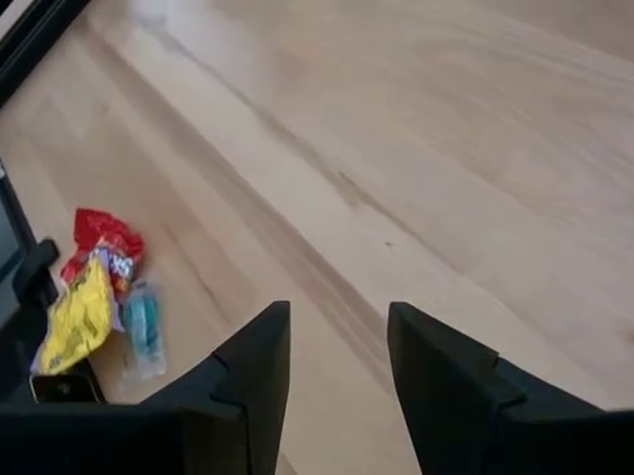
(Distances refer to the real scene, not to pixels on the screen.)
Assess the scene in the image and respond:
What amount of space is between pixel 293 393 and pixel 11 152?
1.448ft

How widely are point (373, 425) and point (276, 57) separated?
0.908ft

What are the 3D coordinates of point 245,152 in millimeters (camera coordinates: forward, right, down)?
(322, -54, -64)

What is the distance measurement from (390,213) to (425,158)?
3.9 cm

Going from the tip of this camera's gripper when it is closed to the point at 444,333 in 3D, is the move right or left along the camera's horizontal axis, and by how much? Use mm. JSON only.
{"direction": "right", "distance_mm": 19}

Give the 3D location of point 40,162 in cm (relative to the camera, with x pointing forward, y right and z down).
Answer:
(43.5, -29.1, -7.8)

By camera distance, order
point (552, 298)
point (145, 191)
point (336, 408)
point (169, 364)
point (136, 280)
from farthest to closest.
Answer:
point (145, 191) → point (136, 280) → point (169, 364) → point (336, 408) → point (552, 298)

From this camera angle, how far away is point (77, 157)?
1.346ft

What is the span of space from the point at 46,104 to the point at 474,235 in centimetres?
48.1

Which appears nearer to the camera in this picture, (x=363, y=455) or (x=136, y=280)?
(x=363, y=455)

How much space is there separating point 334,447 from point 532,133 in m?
0.201

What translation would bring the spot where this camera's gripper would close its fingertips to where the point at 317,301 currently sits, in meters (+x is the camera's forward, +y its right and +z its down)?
(0.148, -0.006, 0.019)

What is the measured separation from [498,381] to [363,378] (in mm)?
174

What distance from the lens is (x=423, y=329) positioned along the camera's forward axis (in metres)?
0.088

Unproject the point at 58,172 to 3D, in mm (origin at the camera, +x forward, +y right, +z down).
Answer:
(415, -258, -65)

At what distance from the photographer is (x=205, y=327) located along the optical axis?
11.14 inches

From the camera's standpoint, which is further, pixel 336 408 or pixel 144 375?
pixel 144 375

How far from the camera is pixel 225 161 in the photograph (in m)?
0.327

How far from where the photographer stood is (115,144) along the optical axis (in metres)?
0.391

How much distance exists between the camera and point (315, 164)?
29.2cm

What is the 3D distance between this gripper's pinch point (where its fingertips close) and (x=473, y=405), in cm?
4.8

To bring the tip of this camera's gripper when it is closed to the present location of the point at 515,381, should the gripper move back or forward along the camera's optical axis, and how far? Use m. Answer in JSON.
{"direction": "back", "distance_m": 0.043}

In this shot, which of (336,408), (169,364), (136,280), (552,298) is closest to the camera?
(552,298)

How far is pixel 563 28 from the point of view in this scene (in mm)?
252

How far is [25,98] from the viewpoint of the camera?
1.625 ft

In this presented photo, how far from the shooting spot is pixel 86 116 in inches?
16.82

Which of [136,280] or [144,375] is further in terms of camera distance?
[136,280]
